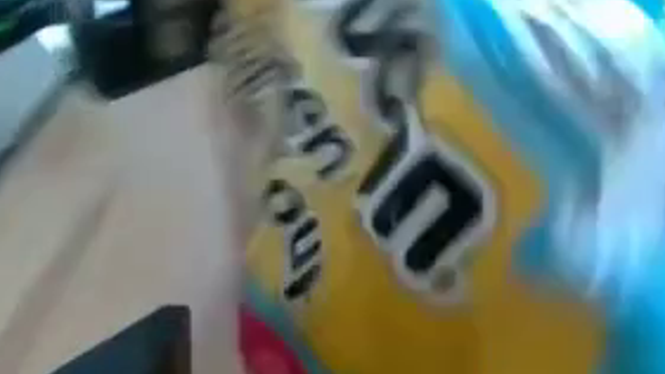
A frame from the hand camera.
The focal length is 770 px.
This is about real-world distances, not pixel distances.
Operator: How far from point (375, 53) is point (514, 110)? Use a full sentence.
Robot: The actual distance between point (514, 110) and point (375, 53) is close to 15 millimeters.
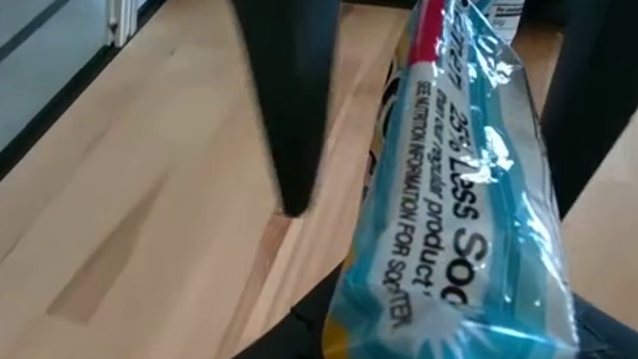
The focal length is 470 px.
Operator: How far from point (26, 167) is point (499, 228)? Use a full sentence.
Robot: The actual distance between point (499, 228) and point (26, 167) is close to 411 millimeters.
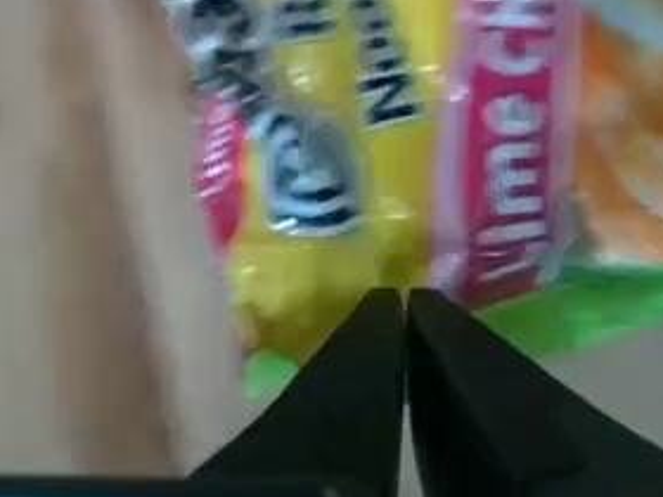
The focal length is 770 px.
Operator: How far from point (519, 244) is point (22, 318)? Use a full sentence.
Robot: The actual distance between point (22, 318) and point (519, 244) is close to 79 millimeters.
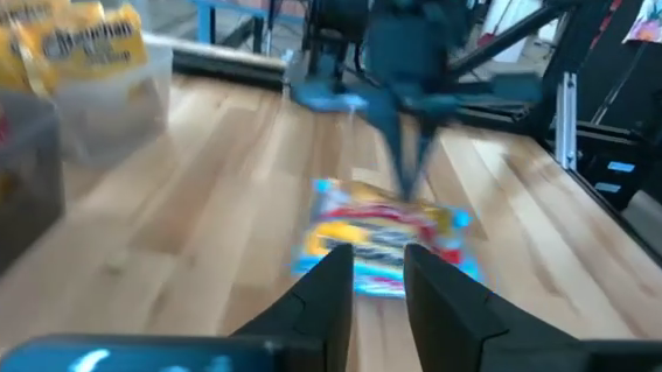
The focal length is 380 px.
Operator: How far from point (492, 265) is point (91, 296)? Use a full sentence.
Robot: The actual distance between point (91, 296) and point (492, 265) is close to 303 millimeters.
